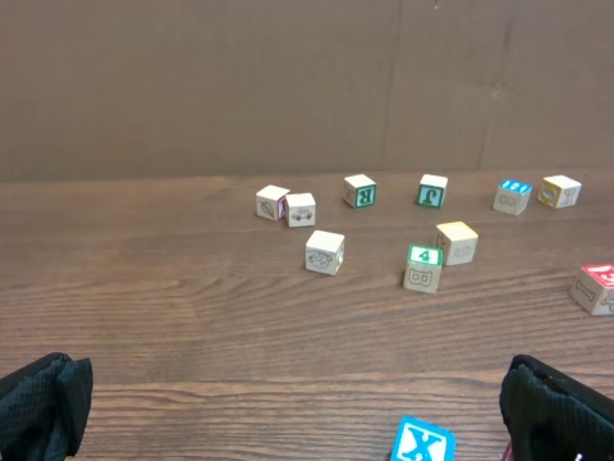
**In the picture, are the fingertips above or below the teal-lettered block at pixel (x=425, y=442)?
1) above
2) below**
1

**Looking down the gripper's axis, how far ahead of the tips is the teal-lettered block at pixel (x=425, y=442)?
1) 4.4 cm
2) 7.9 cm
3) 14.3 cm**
2

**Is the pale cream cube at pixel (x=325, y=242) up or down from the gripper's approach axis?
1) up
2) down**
2

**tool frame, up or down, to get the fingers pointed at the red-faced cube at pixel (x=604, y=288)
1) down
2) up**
1

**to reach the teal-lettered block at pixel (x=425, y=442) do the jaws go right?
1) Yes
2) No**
1

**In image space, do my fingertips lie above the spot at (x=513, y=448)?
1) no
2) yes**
2

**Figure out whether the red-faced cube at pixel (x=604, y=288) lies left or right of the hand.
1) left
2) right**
2

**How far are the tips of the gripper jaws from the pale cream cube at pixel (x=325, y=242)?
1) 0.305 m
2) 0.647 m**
1

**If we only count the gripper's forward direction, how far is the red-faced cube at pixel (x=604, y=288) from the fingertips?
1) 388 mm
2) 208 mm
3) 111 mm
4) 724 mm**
2

